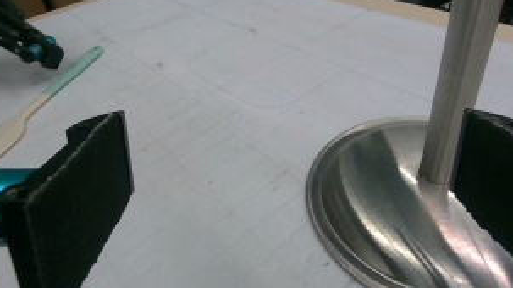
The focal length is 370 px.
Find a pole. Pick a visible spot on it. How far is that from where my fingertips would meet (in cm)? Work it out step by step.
Where the fingertips would meet: at (280, 134), depth ≈ 11.2 cm
Pole: at (471, 48), depth ≈ 15.7 cm
Ahead = object depth − fingertip depth = 15.7 − 11.2 = 4.5 cm
Right of the fingertips ≈ 8.5 cm
Down from the fingertips ≈ -3.4 cm
Distance = √(ahead² + right² + down²) = √(4.5² + 8.5² + (-3.4)²) = 10.2 cm
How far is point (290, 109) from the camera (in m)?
0.302
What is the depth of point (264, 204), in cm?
22.6
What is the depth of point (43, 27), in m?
0.543
